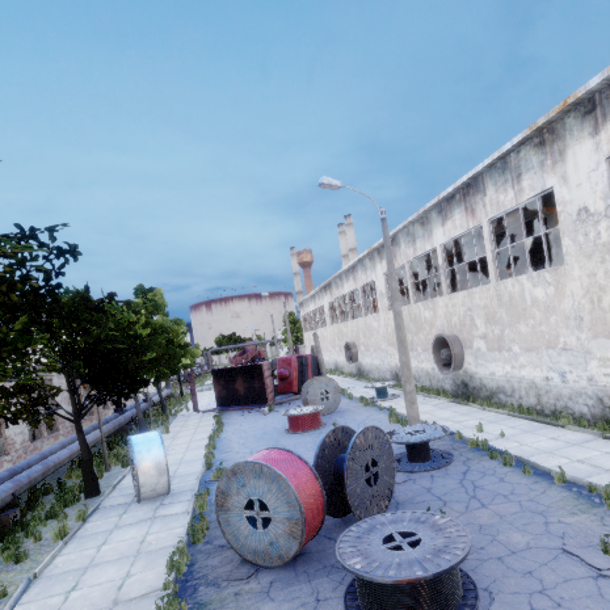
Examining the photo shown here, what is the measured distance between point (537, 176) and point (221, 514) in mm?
14353

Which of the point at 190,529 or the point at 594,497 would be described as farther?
the point at 190,529

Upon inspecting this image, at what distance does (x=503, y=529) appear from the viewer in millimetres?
7576

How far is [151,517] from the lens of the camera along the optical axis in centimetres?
1129

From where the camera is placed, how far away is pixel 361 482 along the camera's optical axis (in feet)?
28.5

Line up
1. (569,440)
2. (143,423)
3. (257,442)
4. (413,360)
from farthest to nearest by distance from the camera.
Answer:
(413,360) → (143,423) → (257,442) → (569,440)

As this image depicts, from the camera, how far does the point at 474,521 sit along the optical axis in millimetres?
8079

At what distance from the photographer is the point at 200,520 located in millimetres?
10521

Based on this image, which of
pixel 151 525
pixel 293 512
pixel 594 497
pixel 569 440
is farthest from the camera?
pixel 569 440

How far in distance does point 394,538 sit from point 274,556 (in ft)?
8.32

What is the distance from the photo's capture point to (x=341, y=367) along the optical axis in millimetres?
44371

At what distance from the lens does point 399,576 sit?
528 cm

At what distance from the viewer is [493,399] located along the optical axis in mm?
18016

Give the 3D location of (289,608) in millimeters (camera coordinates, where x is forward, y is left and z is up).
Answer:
(6370, 245, -4869)

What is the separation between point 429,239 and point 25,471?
20035mm

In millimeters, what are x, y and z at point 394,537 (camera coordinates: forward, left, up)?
(6385, -1444, -3750)

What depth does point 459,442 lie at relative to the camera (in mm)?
13545

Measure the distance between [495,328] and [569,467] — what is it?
8.26m

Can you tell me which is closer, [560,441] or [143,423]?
[560,441]

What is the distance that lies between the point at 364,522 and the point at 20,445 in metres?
19.7

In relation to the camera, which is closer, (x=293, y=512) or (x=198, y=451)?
(x=293, y=512)

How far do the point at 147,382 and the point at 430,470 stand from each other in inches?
398

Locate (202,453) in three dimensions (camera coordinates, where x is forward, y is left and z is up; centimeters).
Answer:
(1820, 443, -654)
